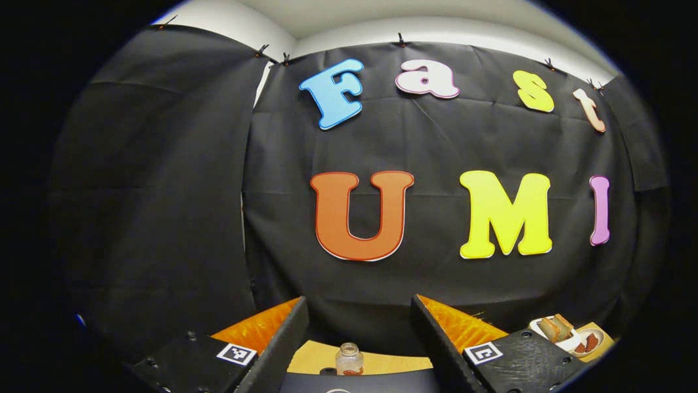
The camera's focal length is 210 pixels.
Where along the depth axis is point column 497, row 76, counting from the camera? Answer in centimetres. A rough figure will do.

53 centimetres

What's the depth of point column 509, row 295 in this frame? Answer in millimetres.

431 millimetres

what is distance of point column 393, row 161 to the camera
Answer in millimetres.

613 millimetres

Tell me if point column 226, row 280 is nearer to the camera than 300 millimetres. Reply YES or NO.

NO

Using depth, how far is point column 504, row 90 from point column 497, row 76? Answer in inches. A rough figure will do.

3 inches

